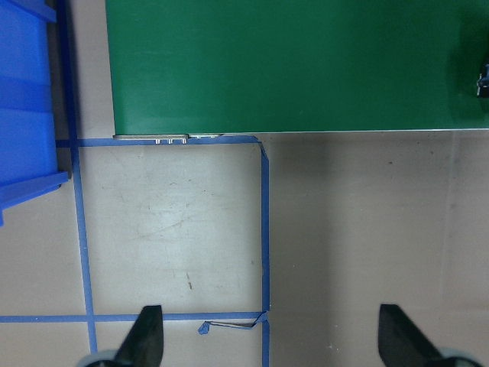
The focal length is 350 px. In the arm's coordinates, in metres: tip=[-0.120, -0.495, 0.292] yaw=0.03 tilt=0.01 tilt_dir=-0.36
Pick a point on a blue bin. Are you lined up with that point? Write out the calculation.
Blue bin: pixel (29, 175)
Where the gripper would land: (254, 201)
Error right in the picture ≈ -0.248 m
Error up in the picture ≈ 0.046 m
Picture right, in the arm's axes = (cos(yaw), sin(yaw)) = (cos(0.03), sin(0.03)) = (1.000, 0.030)
Picture up, in the arm's axes = (-sin(yaw), cos(yaw)) = (-0.030, 1.000)
Move = error right × picture right + error up × picture up = -0.248 × (1.000, 0.030) + 0.046 × (-0.030, 1.000) = (-0.249, 0.039) m
New position = tip + move = (-0.120, -0.495) + (-0.249, 0.039) = (-0.369, -0.456) m
Length of the move = √((-0.249)² + 0.039²) = 0.252 m
Lined up (within 0.02 m)? 0.252 ≥ 0.02, so no
